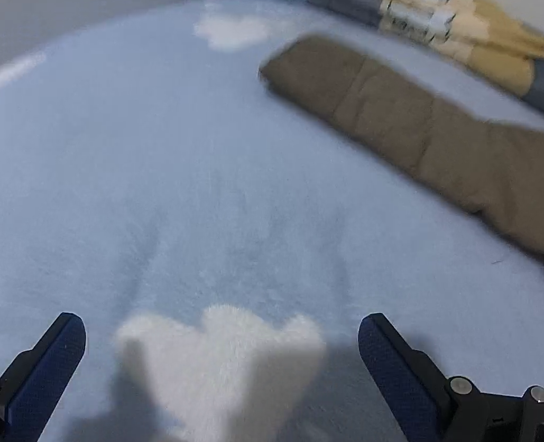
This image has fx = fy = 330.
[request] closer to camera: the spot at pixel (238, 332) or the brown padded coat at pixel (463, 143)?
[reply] spot at pixel (238, 332)
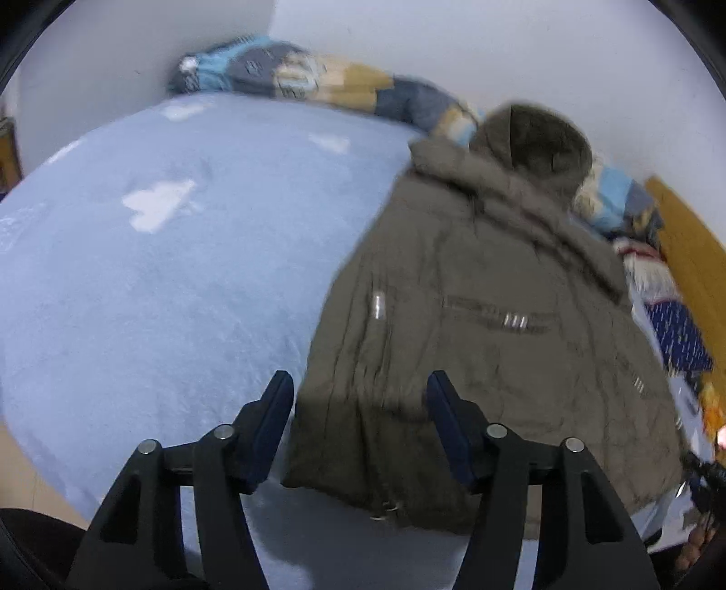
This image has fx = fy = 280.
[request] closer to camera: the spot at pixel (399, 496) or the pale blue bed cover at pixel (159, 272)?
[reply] spot at pixel (399, 496)
